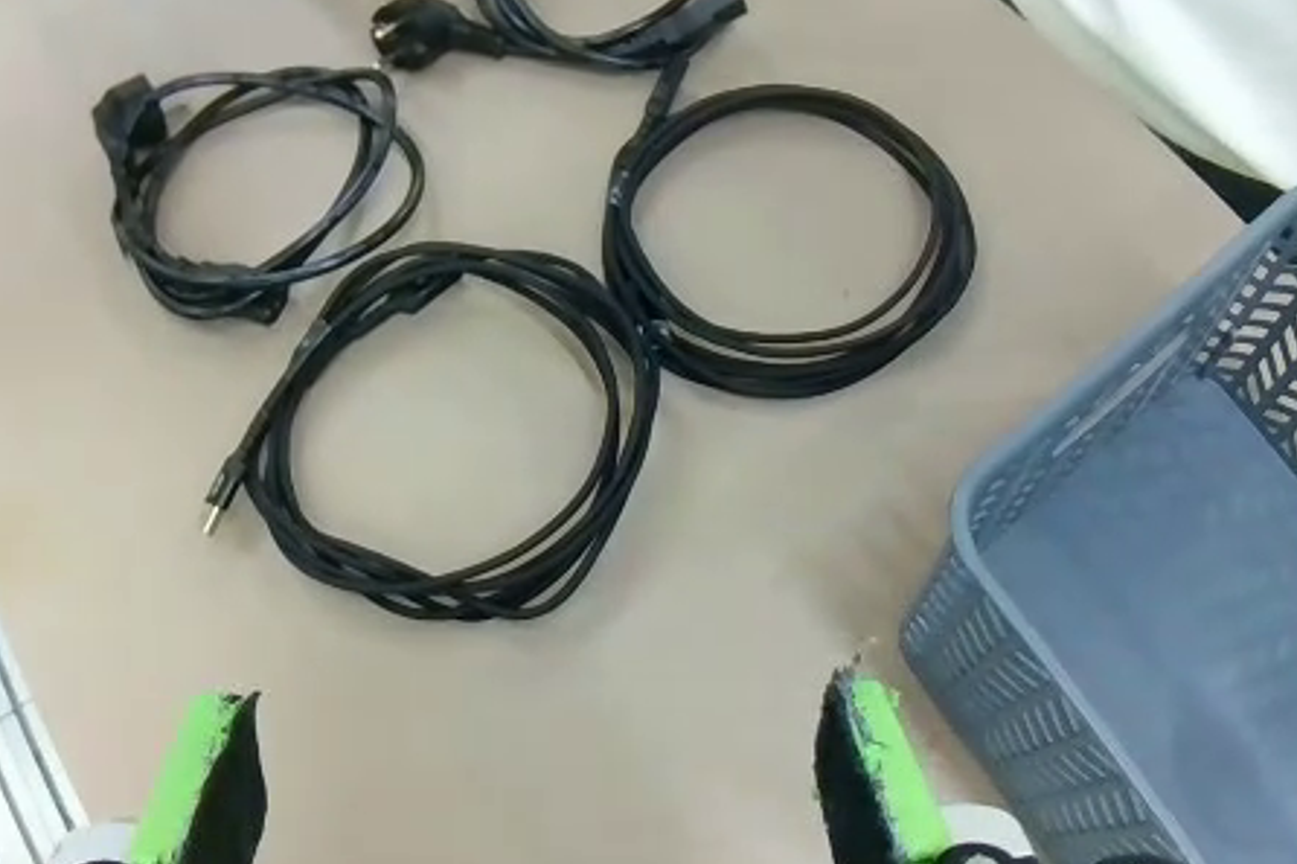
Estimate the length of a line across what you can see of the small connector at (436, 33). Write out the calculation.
Actual size ≈ 6.3 cm
Edge pixels: (373, 33), (495, 33)
Size in pixels = 495 - 373 = 122 px
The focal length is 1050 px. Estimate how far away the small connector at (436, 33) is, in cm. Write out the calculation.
Distance = focal length × actual size / size in pixels = 1050 × 6.3 / 122 = 54.2 cm
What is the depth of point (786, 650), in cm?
38.8
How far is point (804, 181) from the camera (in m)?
0.477
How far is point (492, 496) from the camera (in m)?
0.427
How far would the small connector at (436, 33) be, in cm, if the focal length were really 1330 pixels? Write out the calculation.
Distance = focal length × actual size / size in pixels = 1330 × 6.3 / 122 = 68.7 cm
